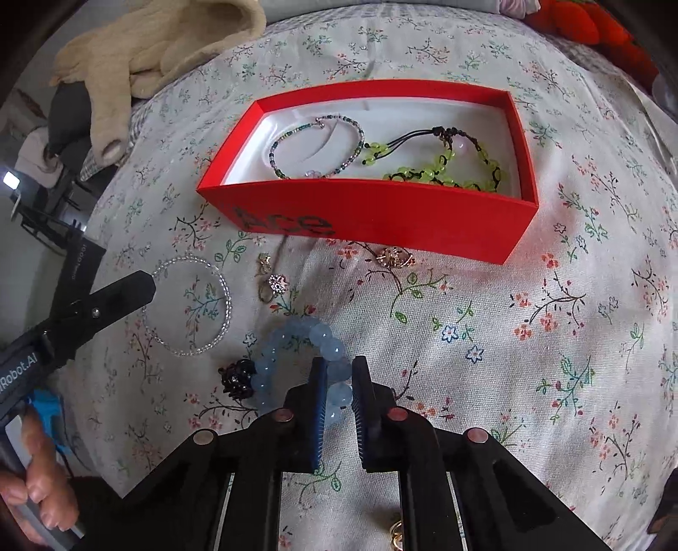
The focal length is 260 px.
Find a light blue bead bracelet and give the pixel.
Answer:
(313, 339)

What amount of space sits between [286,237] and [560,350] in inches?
7.27

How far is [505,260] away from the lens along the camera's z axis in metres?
0.118

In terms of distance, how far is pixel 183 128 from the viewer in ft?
0.942

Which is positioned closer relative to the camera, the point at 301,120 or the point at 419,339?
the point at 419,339

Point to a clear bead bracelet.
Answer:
(190, 305)

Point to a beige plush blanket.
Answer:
[148,55]

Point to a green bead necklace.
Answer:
(445, 169)

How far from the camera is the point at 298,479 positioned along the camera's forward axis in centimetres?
11.3

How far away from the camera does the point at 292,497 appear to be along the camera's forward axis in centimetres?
10.9

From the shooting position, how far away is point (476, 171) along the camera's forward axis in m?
0.101

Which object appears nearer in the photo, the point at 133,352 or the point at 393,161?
the point at 393,161

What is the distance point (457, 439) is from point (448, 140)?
5.04 inches

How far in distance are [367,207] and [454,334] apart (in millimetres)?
75

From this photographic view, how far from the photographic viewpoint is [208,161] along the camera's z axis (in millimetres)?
226

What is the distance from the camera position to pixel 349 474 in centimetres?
11.1

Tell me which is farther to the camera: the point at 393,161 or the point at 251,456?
the point at 393,161

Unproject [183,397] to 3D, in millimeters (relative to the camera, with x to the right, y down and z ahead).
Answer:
(-113, 71, 153)

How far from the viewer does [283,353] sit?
148 mm

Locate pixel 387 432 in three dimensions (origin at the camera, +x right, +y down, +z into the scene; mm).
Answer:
(15, 42, 73)

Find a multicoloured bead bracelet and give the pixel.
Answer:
[318, 148]

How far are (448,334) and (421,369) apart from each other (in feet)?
0.073

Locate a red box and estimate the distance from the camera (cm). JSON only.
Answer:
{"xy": [381, 221], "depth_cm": 12.2}
